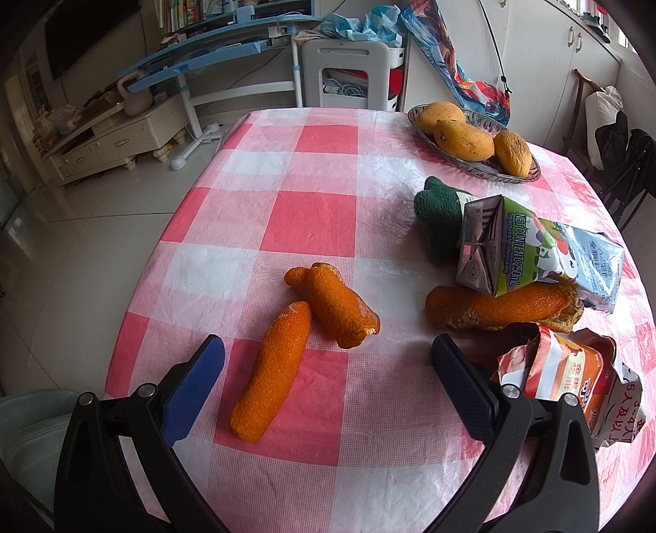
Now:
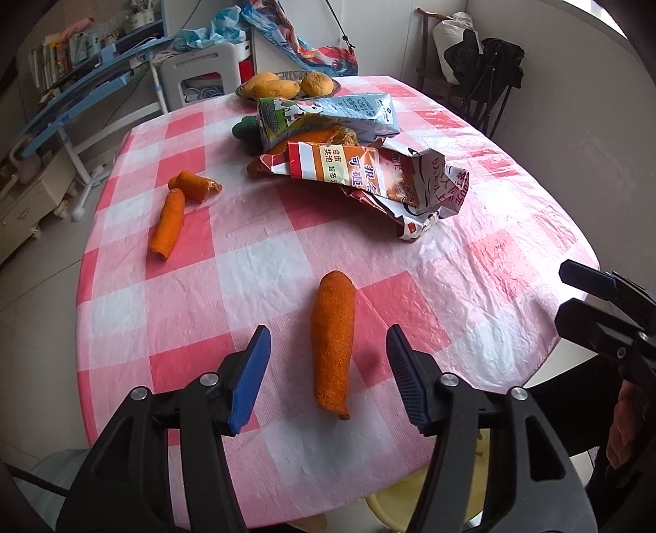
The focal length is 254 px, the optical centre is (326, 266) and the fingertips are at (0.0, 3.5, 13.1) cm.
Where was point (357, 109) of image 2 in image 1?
[600, 273]
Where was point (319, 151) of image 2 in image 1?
[565, 365]
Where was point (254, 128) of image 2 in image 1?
[453, 221]
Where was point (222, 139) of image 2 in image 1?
[385, 195]
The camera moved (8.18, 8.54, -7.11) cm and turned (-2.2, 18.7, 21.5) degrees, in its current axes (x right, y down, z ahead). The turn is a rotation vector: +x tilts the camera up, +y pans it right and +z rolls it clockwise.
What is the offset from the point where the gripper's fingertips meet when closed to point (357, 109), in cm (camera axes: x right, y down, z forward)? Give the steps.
In image 1: (600, 273)
Lens distortion: too large to triangulate
Depth by eye ≈ 18.8 cm
Right of the camera ≈ 2.7 cm
Down from the camera ≈ -13.6 cm
Offset = (right, down, depth) − fingertips = (2.7, -13.6, 18.8) − (0.0, 3.5, 13.1) = (2.7, -17.1, 5.7) cm
Between the fingers? no
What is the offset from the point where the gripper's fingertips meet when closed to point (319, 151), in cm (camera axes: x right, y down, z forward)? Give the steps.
In image 1: (565, 365)
Lens distortion: too large to triangulate
Depth by eye ≈ 16.0 cm
Right of the camera ≈ -0.5 cm
Down from the camera ≈ -7.9 cm
Offset = (right, down, depth) − fingertips = (-0.5, -7.9, 16.0) − (0.0, 3.5, 13.1) = (-0.5, -11.4, 2.9) cm
Between the fingers? no
